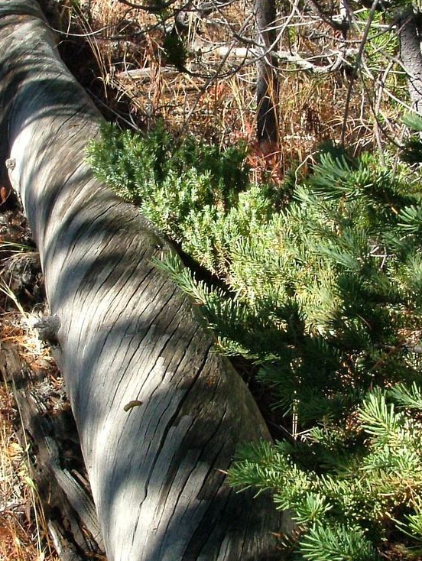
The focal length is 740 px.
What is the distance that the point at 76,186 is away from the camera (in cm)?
317

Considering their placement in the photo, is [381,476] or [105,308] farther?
[105,308]

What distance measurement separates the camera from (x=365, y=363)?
165 centimetres

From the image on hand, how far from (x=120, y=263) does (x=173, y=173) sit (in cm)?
49

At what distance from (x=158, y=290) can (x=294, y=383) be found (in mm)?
972

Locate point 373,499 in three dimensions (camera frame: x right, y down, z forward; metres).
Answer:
(0.32, 0.43, 1.49)

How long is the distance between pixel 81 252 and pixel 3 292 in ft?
2.86

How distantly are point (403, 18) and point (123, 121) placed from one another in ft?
10.8

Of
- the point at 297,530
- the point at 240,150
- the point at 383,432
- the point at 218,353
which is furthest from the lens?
the point at 240,150

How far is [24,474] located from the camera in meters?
2.56

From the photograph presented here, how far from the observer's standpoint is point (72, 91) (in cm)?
399

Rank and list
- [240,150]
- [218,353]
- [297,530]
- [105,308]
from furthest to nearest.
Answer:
[240,150] > [105,308] > [218,353] > [297,530]

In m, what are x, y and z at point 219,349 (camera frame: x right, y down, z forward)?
(0.02, 0.19, 2.04)

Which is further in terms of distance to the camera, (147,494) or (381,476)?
(147,494)

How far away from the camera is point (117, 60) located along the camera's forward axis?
18.5ft

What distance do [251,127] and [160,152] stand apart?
1342mm

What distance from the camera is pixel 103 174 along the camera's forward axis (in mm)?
3004

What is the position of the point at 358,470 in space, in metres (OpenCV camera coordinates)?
(0.29, 0.38, 1.50)

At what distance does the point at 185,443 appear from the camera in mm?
1940

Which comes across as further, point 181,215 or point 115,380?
point 181,215

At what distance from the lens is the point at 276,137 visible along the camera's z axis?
4079 mm

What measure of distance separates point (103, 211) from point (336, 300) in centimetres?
144

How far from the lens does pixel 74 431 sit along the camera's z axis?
8.85 ft
